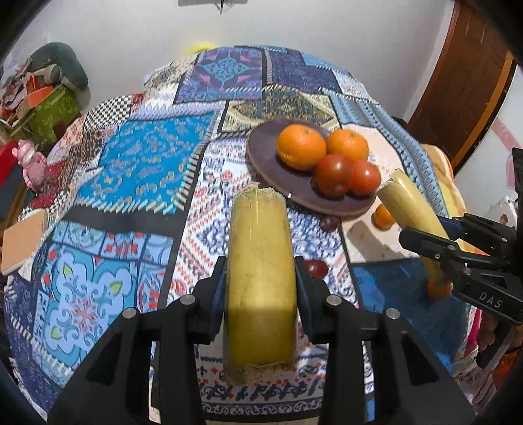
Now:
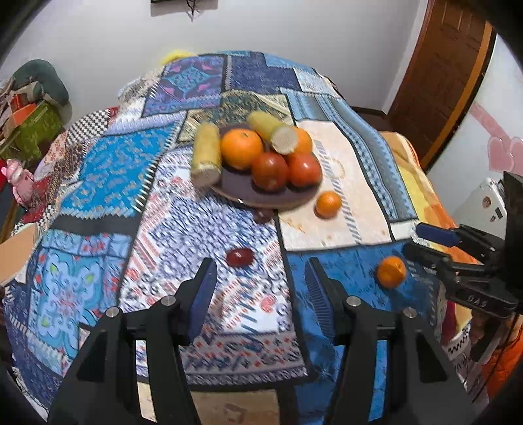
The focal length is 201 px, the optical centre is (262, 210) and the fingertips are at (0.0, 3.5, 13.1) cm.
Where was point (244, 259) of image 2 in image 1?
[319, 273]
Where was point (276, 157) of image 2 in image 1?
[342, 160]
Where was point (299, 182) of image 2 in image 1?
[361, 190]
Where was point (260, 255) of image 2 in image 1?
[329, 268]
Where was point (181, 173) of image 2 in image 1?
[231, 167]
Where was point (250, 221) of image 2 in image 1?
[316, 229]
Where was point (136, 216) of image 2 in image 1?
[177, 214]
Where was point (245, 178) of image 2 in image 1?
[305, 180]
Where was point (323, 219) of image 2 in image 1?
[381, 230]
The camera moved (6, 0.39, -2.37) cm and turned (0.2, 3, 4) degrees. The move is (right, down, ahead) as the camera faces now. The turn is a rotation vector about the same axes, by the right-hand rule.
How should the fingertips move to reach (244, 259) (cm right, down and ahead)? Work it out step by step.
In image 1: (319, 273)
Lens distortion: small
With the camera's turn undone = (319, 273) rotated by (-0.2, -3, -4) degrees = (312, 269)
Disparity in x = 312 - 244 = 68 px
Pixels from centre = 312 - 262 = 50 px
Depth = (focal length * move right - pixels from centre * move ahead) / disparity = (201 * 6 - 50 * (-2.37)) / 68 = (1206 - (-118.5)) / 68 = 1324.5 / 68 = 19.5 cm
Right of the camera = (x - centre x) * depth / focal length = (244 - 262) * 19.5 / 201 = -1.7 cm
Down from the camera = (y - centre y) * depth / focal length = (259 - 210) * 19.5 / 201 = 4.8 cm
From the fingertips = (right, down, depth) - fingertips = (-1.7, 4.8, 19.5) - (0.0, 3.5, 13.1) = (-1.7, 1.3, 6.4) cm
Between the fingers? no
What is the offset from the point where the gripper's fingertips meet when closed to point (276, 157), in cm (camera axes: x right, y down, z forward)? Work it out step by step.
In image 1: (342, 160)
Lens distortion: too large to triangulate
Estimated depth: about 23.8 cm
Right of the camera: about 1.7 cm
Down from the camera: about -6.5 cm
From the fingertips = (right, down, depth) - fingertips = (1.7, -6.5, 23.8) - (0.0, 3.5, 13.1) = (1.7, -10.0, 10.7) cm
Between the fingers? no
